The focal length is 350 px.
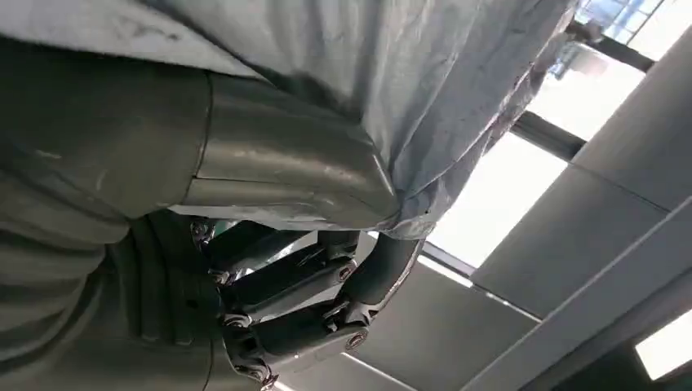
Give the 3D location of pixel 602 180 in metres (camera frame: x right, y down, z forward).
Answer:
(1.683, -0.117, 2.302)

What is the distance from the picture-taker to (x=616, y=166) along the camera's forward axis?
2258 millimetres

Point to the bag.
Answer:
(392, 89)

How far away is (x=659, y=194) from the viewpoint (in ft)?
7.27

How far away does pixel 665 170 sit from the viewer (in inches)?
85.12

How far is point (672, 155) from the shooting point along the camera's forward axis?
2.12 metres

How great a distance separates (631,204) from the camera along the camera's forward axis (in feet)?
7.53

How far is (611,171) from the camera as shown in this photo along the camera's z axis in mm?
2278

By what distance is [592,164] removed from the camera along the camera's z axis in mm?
2309

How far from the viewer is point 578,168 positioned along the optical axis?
231.4 centimetres

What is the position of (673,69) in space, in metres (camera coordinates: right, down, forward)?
(1.852, -0.731, 1.986)
